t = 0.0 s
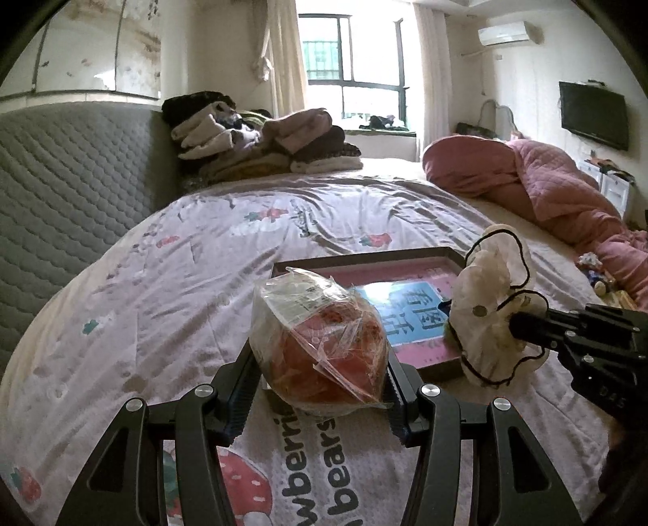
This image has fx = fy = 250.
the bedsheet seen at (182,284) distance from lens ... 38.3 cm
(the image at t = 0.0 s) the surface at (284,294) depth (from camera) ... 9.3 cm
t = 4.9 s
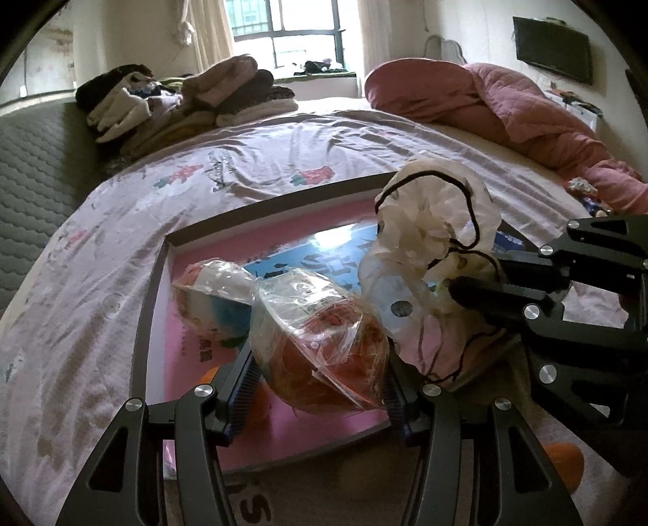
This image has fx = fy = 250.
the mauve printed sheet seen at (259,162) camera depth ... 41.3 cm
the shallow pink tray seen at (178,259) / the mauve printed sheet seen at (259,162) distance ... 26.7 cm
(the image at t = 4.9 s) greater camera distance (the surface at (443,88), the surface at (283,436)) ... The surface at (443,88)
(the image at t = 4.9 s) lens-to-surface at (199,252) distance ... 23.5 cm
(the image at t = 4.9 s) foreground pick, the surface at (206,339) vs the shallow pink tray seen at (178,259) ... The surface at (206,339)
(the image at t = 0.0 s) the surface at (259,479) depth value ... 14.2 cm
